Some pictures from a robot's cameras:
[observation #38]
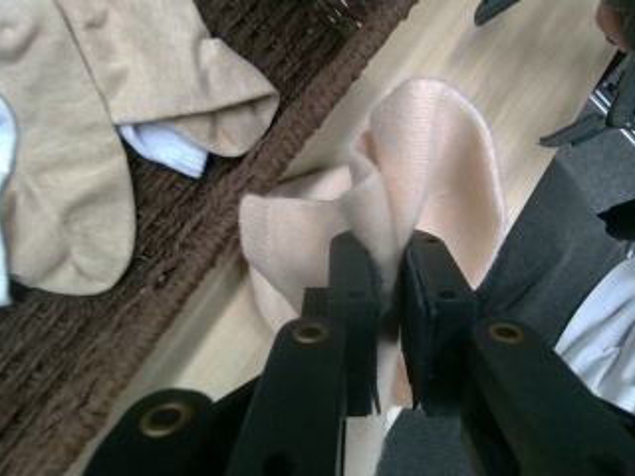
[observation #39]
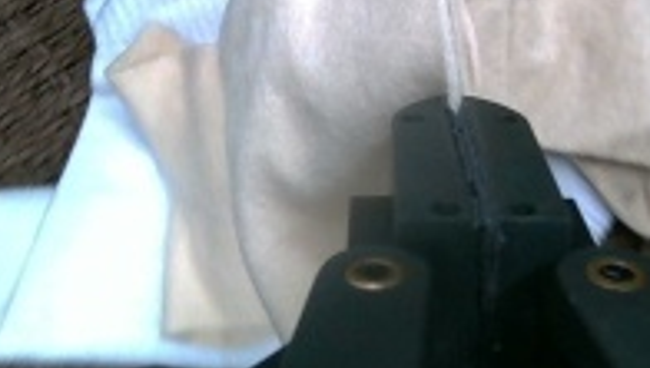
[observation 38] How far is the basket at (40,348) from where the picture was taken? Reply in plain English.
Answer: 9.0 inches or so.
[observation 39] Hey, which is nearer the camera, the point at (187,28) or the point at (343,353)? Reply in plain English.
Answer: That's the point at (343,353).
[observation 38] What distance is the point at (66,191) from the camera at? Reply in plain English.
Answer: I'd say 9.0 inches.
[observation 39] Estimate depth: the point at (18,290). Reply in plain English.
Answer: Depth: 8.2 inches.
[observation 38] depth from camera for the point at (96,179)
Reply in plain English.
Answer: It's about 9.1 inches away.
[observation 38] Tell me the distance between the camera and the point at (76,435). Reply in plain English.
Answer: Maybe 5.4 inches.
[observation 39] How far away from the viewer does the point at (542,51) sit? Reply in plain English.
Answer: Around 9.3 inches.
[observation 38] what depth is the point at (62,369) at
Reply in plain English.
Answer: Maybe 9.1 inches.
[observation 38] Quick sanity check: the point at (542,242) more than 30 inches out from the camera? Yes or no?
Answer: No.
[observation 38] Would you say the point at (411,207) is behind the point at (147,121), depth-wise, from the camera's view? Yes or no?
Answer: No.
